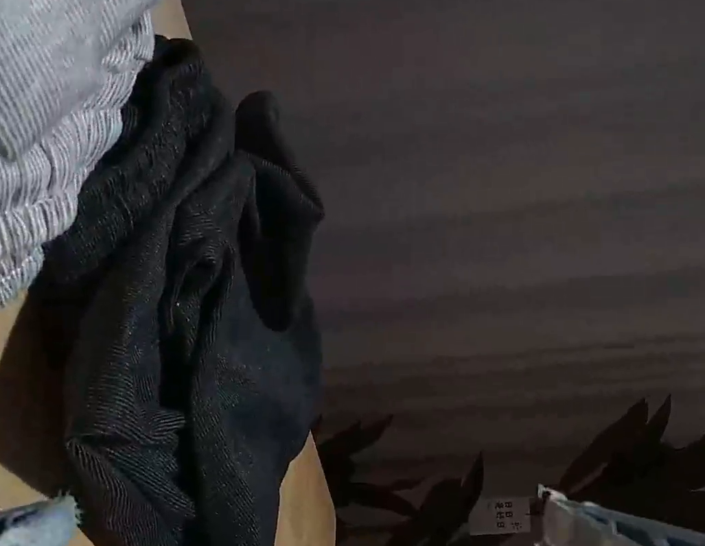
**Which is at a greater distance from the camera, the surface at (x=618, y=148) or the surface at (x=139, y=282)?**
the surface at (x=618, y=148)

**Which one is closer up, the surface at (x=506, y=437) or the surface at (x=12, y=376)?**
the surface at (x=12, y=376)

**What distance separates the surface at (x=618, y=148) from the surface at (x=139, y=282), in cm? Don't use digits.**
one hundred one centimetres

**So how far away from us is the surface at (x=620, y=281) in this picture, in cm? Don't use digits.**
one hundred twenty-six centimetres

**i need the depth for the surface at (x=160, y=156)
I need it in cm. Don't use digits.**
twenty-five centimetres

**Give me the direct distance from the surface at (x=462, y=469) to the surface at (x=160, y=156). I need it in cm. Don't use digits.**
one hundred fifty-one centimetres

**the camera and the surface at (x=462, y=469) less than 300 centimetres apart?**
yes

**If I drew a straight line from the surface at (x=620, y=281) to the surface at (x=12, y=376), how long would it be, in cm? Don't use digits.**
one hundred twenty-two centimetres

